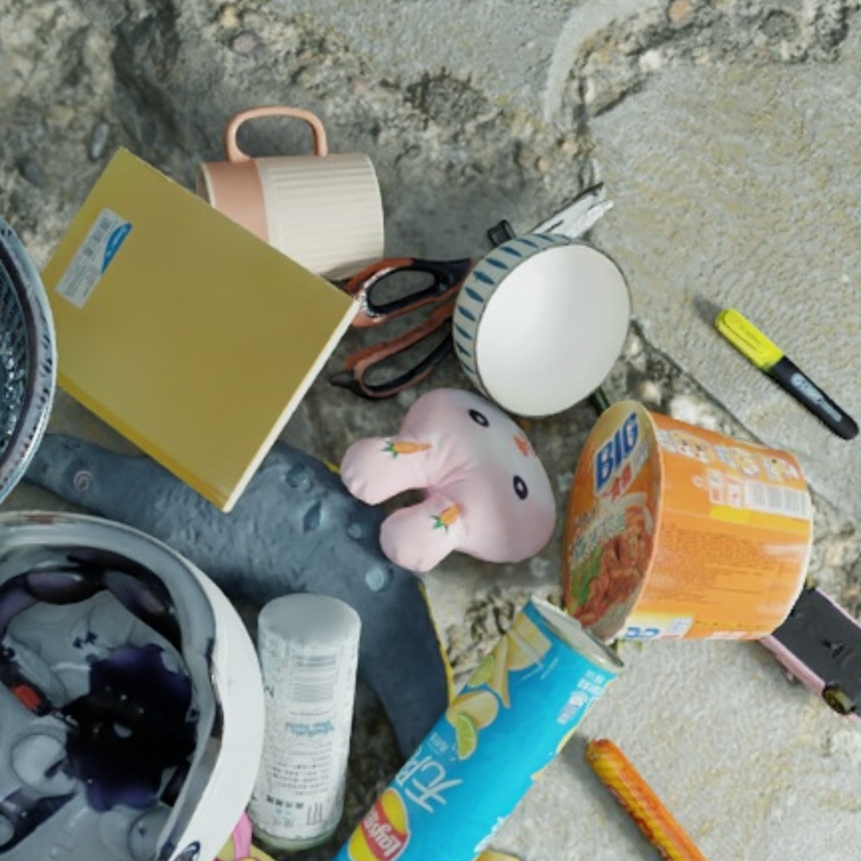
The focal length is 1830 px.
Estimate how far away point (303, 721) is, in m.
1.041
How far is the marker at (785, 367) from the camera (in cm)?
122.8
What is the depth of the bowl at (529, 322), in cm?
116.0
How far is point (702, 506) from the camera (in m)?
1.075
